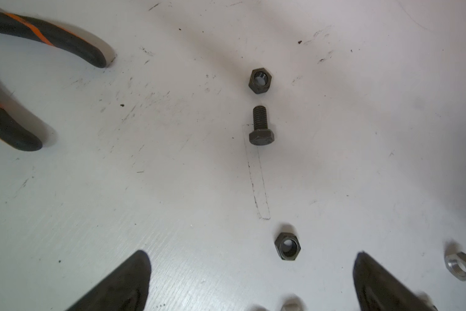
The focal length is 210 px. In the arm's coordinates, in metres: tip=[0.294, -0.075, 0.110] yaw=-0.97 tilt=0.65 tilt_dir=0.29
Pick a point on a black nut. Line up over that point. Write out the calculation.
Black nut: at (261, 81)
Where the gripper would land: (225, 223)
Offset right in the image ≈ 0.032 m
Offset up in the image ≈ 0.131 m
Image right, in the arm's axes = (cos(yaw), sin(yaw)) = (cos(-0.97), sin(-0.97)) = (0.565, -0.825)
Image up, in the arm's axes = (-sin(yaw), cos(yaw)) = (0.825, 0.565)
Move = offset right · image right + offset up · image up = 0.032 · (0.565, -0.825) + 0.131 · (0.825, 0.565) = (0.126, 0.048) m
Target = tip + move = (0.294, -0.075) + (0.126, 0.048) = (0.420, -0.027) m
Distance to move = √(0.126² + 0.048²) = 0.135 m
Lined up already (within 0.02 m)? 0.135 ≥ 0.02, so no
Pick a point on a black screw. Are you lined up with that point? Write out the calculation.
Black screw: at (261, 126)
Where the gripper would land: (225, 223)
Offset right in the image ≈ 0.031 m
Offset up in the image ≈ 0.084 m
Image right, in the arm's axes = (cos(yaw), sin(yaw)) = (cos(-0.97), sin(-0.97)) = (0.565, -0.825)
Image up, in the arm's axes = (-sin(yaw), cos(yaw)) = (0.825, 0.565)
Move = offset right · image right + offset up · image up = 0.031 · (0.565, -0.825) + 0.084 · (0.825, 0.565) = (0.087, 0.022) m
Target = tip + move = (0.294, -0.075) + (0.087, 0.022) = (0.381, -0.053) m
Distance to move = √(0.087² + 0.022²) = 0.090 m
Lined up (within 0.02 m)? 0.090 ≥ 0.02, so no
